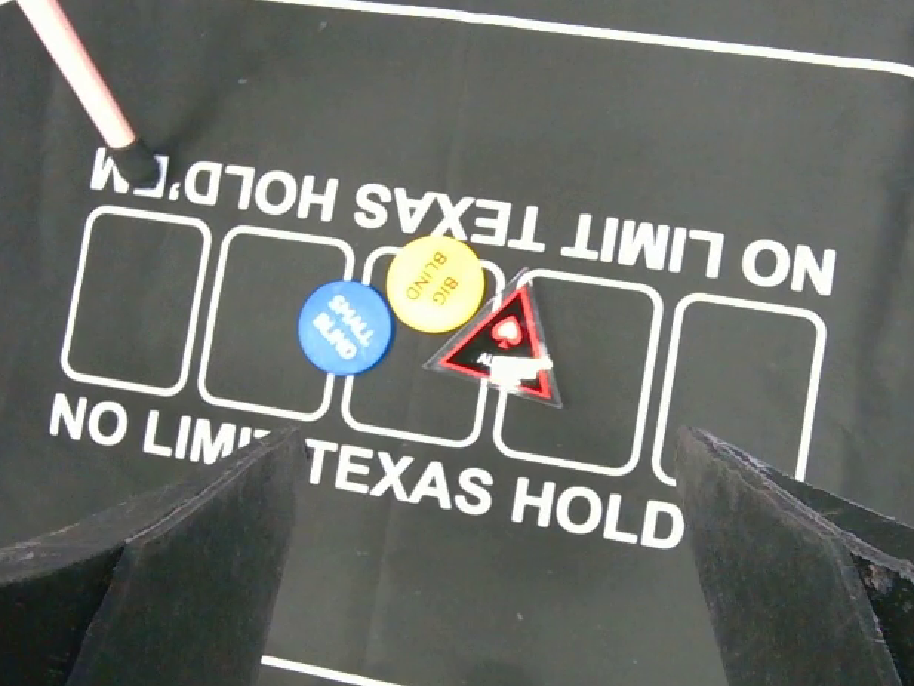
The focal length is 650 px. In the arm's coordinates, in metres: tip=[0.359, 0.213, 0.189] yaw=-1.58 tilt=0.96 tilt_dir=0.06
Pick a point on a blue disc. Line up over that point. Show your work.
Blue disc: pixel (347, 317)
Going straight down, the gripper lands at: (524, 468)
Error right in the image ~ -0.089 m
Error up in the image ~ 0.076 m
Image right, in the arm's axes = (cos(yaw), sin(yaw)) = (cos(-1.58), sin(-1.58)) = (-0.009, -1.000)
Image up, in the arm's axes = (-sin(yaw), cos(yaw)) = (1.000, -0.009)
Move = error right * image right + error up * image up = -0.089 * (-0.009, -1.000) + 0.076 * (1.000, -0.009) = (0.077, 0.088) m
Goal = tip + move = (0.359, 0.213) + (0.077, 0.088) = (0.436, 0.301) m
Length of the move = sqrt(0.077**2 + 0.088**2) = 0.117 m
Lined up before the move (within 0.02 m)? 0.117 >= 0.02, so no
